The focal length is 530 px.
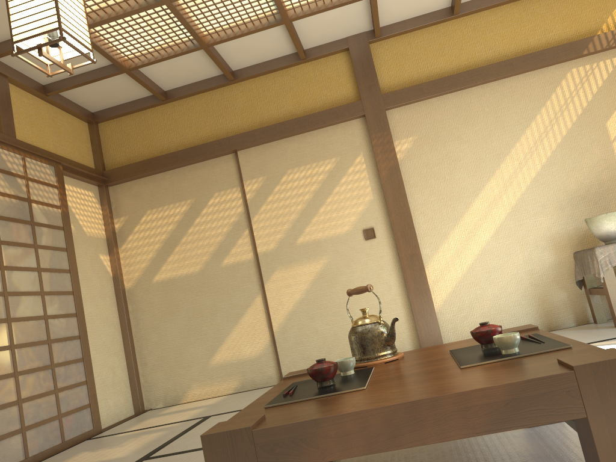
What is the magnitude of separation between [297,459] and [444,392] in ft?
1.23

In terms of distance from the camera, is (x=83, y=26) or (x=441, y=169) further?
(x=441, y=169)

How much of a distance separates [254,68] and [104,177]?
1833mm

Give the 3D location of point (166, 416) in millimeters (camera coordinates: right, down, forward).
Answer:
(-1144, 1499, 4308)

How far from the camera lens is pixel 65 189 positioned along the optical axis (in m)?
4.56

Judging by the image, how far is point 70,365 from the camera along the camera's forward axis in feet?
13.4

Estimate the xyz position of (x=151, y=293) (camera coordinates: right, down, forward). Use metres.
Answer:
(-1.52, 0.61, 5.20)

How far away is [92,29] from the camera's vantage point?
13.0 feet

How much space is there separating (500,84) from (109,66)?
343 cm

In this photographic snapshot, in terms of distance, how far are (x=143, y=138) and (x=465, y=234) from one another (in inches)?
128

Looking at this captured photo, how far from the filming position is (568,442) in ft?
5.63

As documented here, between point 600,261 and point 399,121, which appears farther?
point 399,121

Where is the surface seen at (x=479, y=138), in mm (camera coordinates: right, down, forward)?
(1530, -822, 4752)

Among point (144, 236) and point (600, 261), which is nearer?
point (600, 261)

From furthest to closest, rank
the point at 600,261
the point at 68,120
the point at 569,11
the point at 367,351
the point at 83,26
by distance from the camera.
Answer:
the point at 68,120
the point at 569,11
the point at 600,261
the point at 83,26
the point at 367,351

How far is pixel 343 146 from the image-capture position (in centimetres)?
497

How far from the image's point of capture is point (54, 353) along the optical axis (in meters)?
3.95

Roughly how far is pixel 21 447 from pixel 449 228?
3.63 meters

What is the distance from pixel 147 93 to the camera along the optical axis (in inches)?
207

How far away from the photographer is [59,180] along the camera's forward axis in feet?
14.8

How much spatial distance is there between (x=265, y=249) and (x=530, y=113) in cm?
267

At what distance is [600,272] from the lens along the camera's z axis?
382cm

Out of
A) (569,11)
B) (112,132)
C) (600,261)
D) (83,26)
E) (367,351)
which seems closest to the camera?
(367,351)
